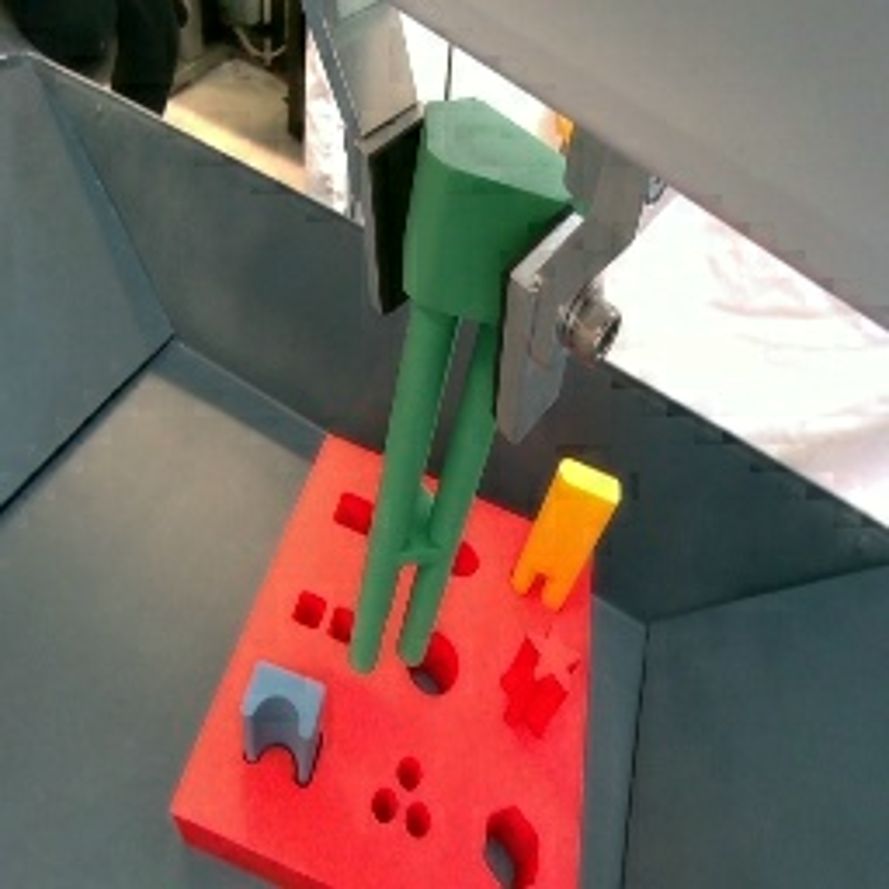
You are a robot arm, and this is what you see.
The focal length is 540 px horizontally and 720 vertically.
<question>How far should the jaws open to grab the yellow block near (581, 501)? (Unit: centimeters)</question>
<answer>4.0 cm</answer>
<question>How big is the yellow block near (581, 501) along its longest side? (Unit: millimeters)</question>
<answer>78 mm</answer>
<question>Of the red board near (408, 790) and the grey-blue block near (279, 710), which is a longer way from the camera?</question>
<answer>The red board</answer>
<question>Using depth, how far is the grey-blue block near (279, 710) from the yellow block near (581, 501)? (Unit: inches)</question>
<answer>7.9 in</answer>
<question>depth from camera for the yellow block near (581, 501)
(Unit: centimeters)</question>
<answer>34.3 cm</answer>
